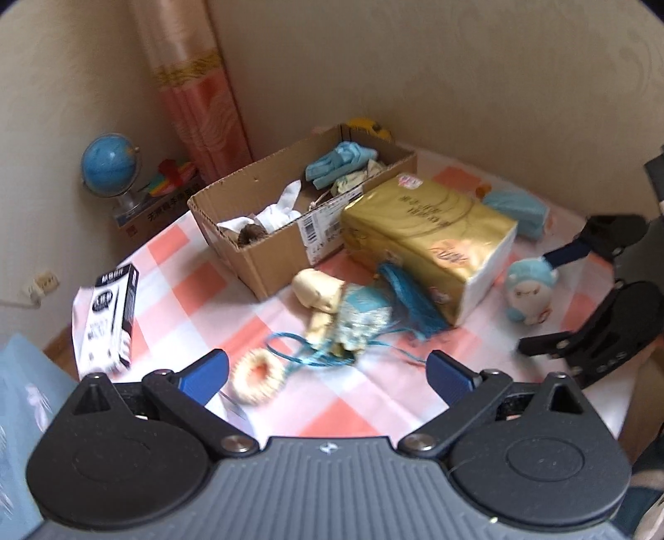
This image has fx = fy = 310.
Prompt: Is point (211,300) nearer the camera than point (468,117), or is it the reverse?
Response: point (211,300)

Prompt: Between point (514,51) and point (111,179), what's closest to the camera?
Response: point (514,51)

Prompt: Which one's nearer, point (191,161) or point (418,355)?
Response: point (418,355)

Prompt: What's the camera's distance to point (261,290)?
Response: about 11.0 inches

